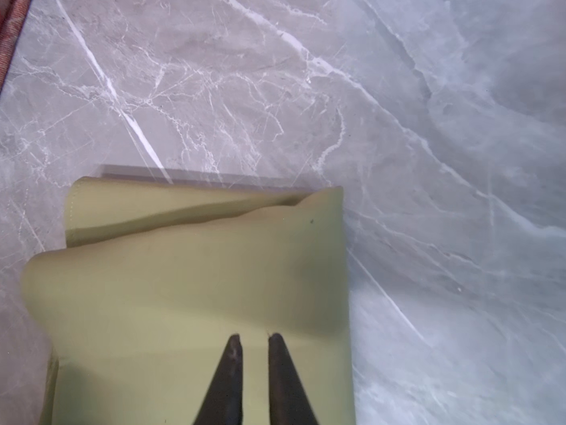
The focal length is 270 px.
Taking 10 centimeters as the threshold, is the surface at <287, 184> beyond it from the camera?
Yes.
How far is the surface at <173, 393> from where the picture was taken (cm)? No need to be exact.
Around 16 centimeters.
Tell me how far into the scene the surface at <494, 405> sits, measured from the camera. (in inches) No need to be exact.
Around 6 inches.
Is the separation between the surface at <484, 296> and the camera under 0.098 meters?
No.
